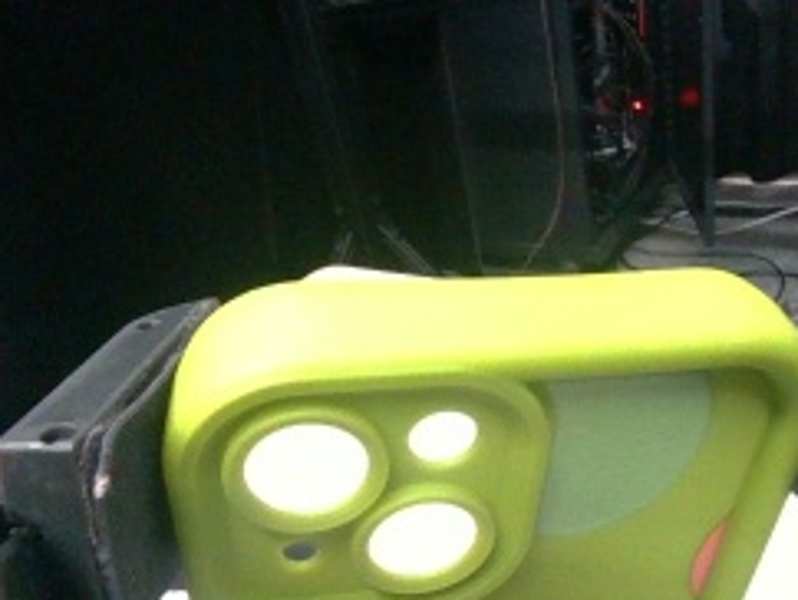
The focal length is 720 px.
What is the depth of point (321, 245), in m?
1.708
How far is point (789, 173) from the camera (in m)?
2.112
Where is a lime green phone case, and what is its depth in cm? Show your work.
Pixel: (483, 459)
Edge pixels: (169, 486), (789, 486)
Span in the image = 789 − 169 = 620 px
Physical span ≈ 7.0 cm
Depth = focal length × physical span ÷ span in the image = 720 × 7.0 ÷ 620 = 8.1 cm
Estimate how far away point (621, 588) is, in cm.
9.1
